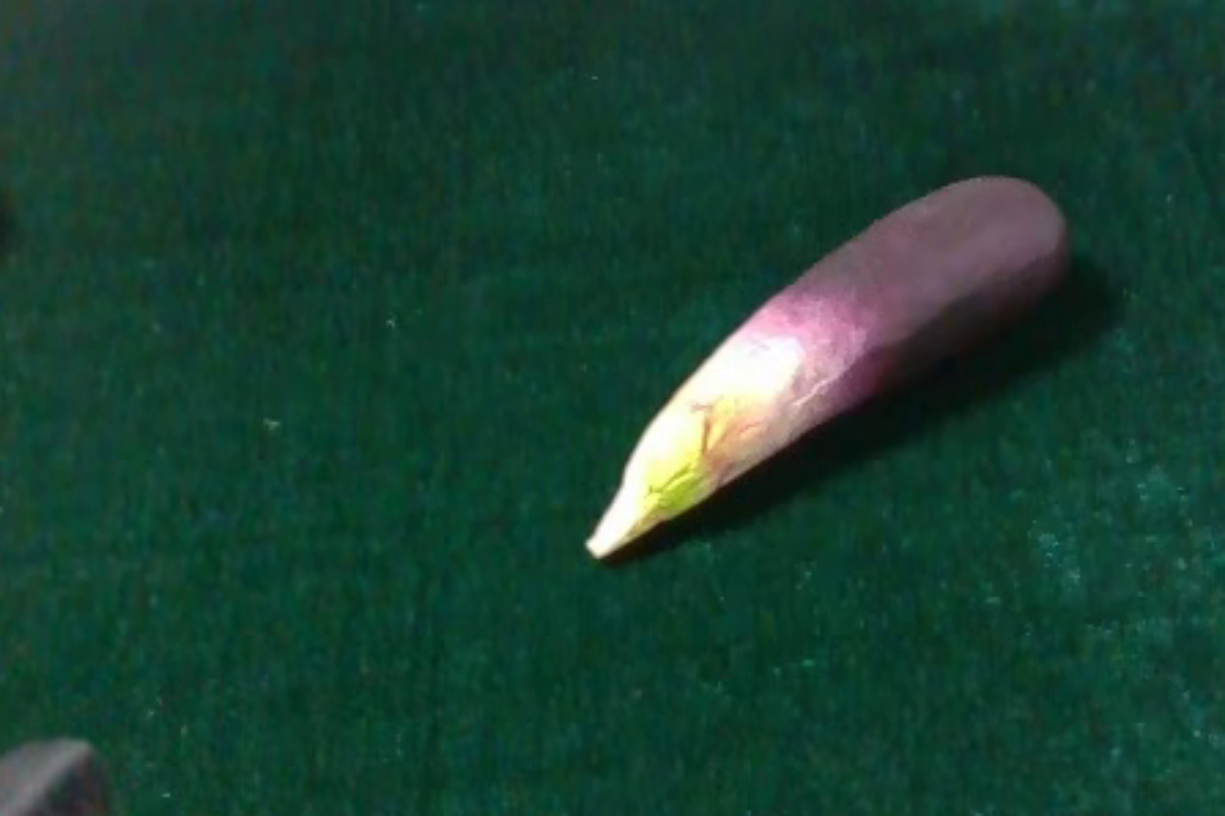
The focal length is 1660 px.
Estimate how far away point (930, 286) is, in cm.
47.6
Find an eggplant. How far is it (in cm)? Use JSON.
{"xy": [831, 346], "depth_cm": 46.7}
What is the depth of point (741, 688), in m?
0.437
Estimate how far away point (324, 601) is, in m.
0.463
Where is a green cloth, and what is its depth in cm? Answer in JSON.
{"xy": [1149, 664], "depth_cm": 43.6}
